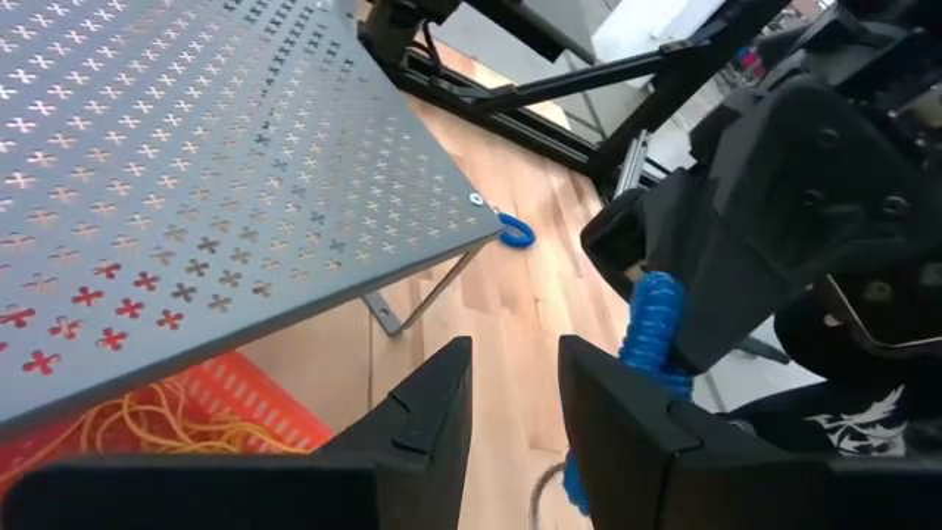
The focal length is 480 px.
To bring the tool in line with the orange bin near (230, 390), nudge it left.
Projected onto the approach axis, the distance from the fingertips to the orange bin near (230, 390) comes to 0.11 m.
